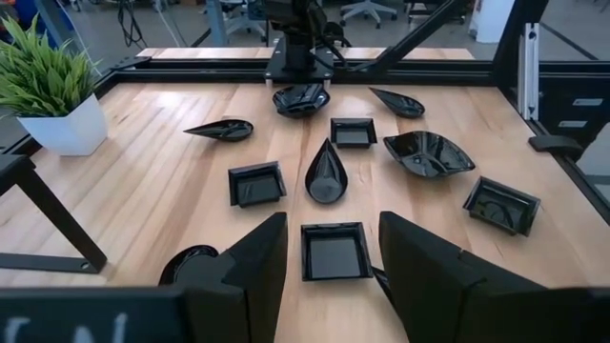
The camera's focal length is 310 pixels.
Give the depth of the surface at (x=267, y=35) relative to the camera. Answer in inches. I'd say 121.0 inches.
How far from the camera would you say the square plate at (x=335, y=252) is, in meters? It's about 0.296 meters away.
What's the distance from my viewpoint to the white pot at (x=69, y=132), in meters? I'd estimate 0.401 meters.
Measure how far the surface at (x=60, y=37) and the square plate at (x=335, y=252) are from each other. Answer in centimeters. It's about 311.8 centimeters.
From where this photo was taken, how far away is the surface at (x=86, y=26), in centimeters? It's about 312.2 centimeters away.
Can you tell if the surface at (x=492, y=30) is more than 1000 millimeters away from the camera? yes
